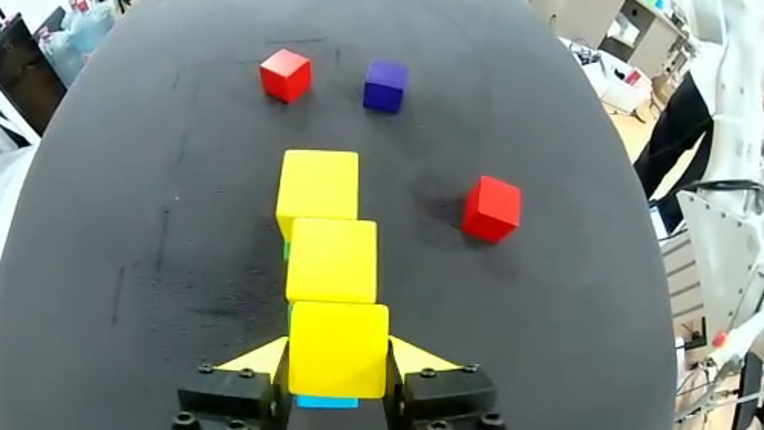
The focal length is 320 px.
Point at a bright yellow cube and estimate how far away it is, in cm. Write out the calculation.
Pixel: (333, 251)
Edges: (290, 260), (376, 262)
Apparent size = sqrt((376 - 290)**2 + (262 - 260)**2) = 86 px
Actual size ~ 3.0 cm
Depth = focal length * actual size / apparent size = 320 * 3.0 / 86 = 11.2 cm
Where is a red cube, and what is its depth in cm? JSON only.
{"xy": [493, 208], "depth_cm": 19.1}
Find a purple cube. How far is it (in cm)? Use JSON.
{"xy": [385, 89], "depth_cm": 23.6}
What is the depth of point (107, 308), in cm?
18.3
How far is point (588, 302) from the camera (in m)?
0.193
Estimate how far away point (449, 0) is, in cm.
36.0
